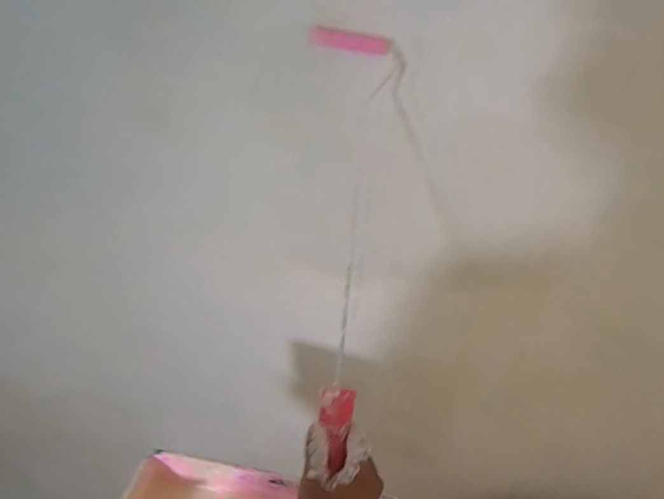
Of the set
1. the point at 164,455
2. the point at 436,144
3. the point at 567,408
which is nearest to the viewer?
the point at 164,455

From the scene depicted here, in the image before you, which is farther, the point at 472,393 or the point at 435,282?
the point at 472,393

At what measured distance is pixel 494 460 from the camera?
1.061m

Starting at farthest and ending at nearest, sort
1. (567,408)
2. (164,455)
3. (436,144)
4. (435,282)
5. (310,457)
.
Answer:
(567,408) → (435,282) → (436,144) → (164,455) → (310,457)

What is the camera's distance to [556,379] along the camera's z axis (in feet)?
3.207

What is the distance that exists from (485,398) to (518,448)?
0.154 m

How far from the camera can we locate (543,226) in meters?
0.840

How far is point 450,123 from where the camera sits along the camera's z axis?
2.239 feet

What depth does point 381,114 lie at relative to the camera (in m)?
0.639

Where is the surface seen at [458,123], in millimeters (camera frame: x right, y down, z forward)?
(201, -201, 687)

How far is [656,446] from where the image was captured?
93.3 centimetres

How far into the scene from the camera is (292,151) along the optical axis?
0.578 m

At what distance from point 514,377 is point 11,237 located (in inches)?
39.49

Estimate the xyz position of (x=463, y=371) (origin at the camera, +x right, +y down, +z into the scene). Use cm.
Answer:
(30.6, 28.3, 100.2)

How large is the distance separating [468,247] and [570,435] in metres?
0.544

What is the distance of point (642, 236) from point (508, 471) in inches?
25.23

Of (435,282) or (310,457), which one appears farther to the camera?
(435,282)

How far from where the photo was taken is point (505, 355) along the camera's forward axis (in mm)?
984

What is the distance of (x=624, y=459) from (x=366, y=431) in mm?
578

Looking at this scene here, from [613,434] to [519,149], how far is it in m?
0.697

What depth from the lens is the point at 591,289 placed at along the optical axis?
87.9 cm

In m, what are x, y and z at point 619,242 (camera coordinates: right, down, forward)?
(0.545, -0.013, 0.817)

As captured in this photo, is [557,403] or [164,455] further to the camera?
[557,403]
